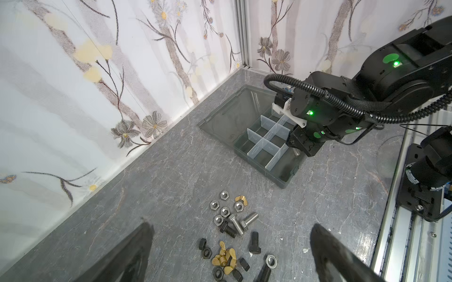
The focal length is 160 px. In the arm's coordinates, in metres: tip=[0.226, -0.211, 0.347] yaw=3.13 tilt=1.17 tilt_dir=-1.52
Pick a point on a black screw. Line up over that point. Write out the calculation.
Black screw: at (267, 271)
Going straight down, the gripper lands at: (251, 264)
Gap right in the picture: about 0.032 m
Gap up in the picture: about -0.012 m
Picture right, in the arm's axes = (cos(yaw), sin(yaw)) = (cos(3.13), sin(3.13)) = (-1.000, 0.012)
Picture up, in the arm's axes = (-sin(yaw), cos(yaw)) = (-0.012, -1.000)
Move = gap right * picture right + gap up * picture up = 0.032 * (-1.000, 0.012) + (-0.012) * (-0.012, -1.000) = (-0.032, 0.012) m
Target = tip + move = (0.226, -0.211) + (-0.032, 0.012) = (0.194, -0.199) m
Length of the move = sqrt((-0.032)^2 + 0.012^2) = 0.034 m
Lined up to begin with (within 0.02 m)? 0.034 >= 0.02, so no
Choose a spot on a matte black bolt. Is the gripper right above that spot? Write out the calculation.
Matte black bolt: at (255, 250)
Going straight down, the gripper lands at: (251, 264)
Gap right in the picture: about 0.010 m
Gap up in the picture: about 0.024 m
Picture right, in the arm's axes = (cos(yaw), sin(yaw)) = (cos(3.13), sin(3.13)) = (-1.000, 0.012)
Picture up, in the arm's axes = (-sin(yaw), cos(yaw)) = (-0.012, -1.000)
Move = gap right * picture right + gap up * picture up = 0.010 * (-1.000, 0.012) + 0.024 * (-0.012, -1.000) = (-0.010, -0.024) m
Target = tip + move = (0.226, -0.211) + (-0.010, -0.024) = (0.216, -0.235) m
Length of the move = sqrt((-0.010)^2 + (-0.024)^2) = 0.026 m
Lined up (within 0.02 m)? 0.026 >= 0.02, so no
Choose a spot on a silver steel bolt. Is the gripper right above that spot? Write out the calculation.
Silver steel bolt: at (233, 218)
Going straight down, the gripper lands at: (251, 264)
Gap right in the picture: about -0.039 m
Gap up in the picture: about 0.087 m
Picture right, in the arm's axes = (cos(yaw), sin(yaw)) = (cos(3.13), sin(3.13)) = (-1.000, 0.012)
Picture up, in the arm's axes = (-sin(yaw), cos(yaw)) = (-0.012, -1.000)
Move = gap right * picture right + gap up * picture up = -0.039 * (-1.000, 0.012) + 0.087 * (-0.012, -1.000) = (0.038, -0.087) m
Target = tip + move = (0.226, -0.211) + (0.038, -0.087) = (0.264, -0.298) m
Length of the move = sqrt(0.038^2 + (-0.087)^2) = 0.095 m
Lined up (within 0.02 m)? 0.095 >= 0.02, so no
